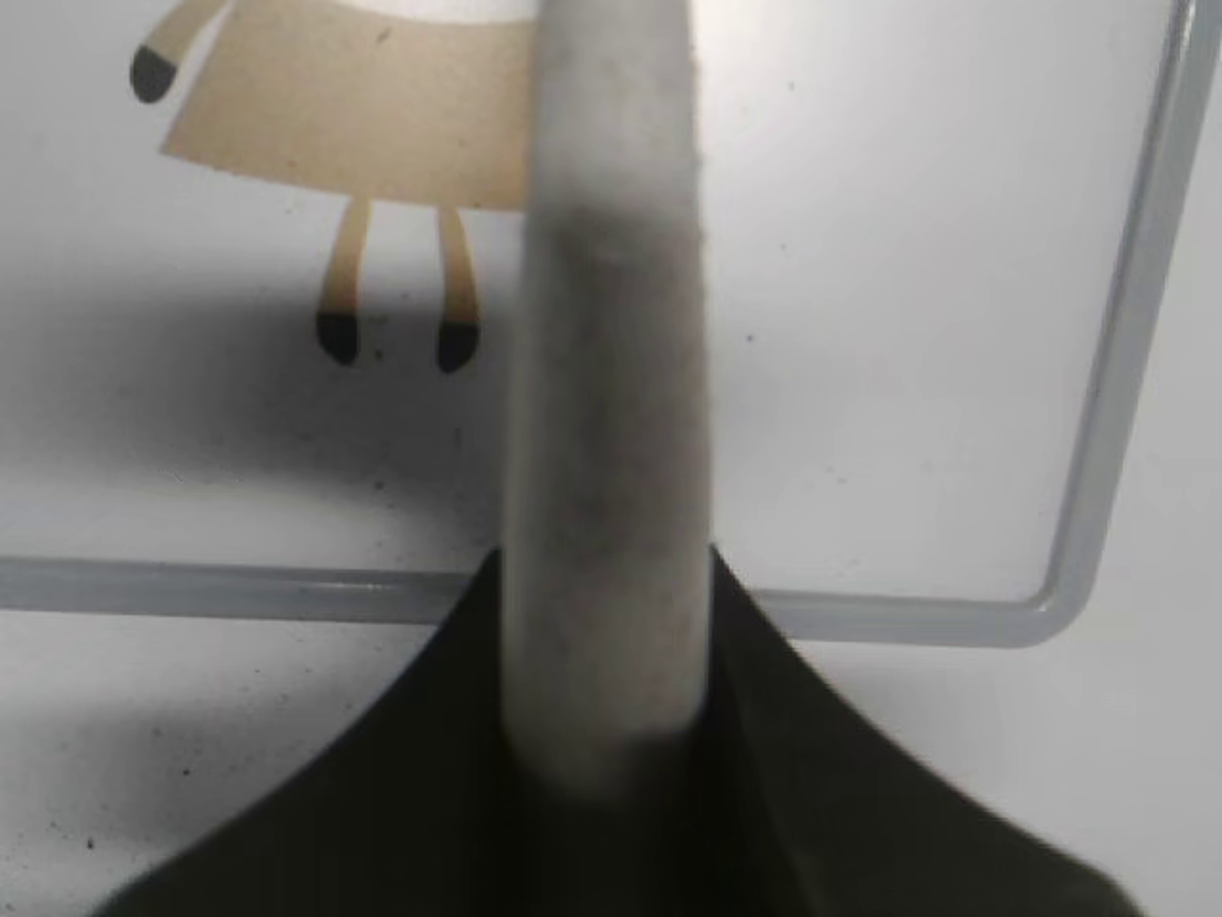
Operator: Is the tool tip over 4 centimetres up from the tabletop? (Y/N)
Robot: N
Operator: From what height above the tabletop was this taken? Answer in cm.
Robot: about 13.1 centimetres
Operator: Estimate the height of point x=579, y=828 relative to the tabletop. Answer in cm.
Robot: about 6.4 centimetres
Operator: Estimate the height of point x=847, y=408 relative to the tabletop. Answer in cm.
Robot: about 0.0 centimetres
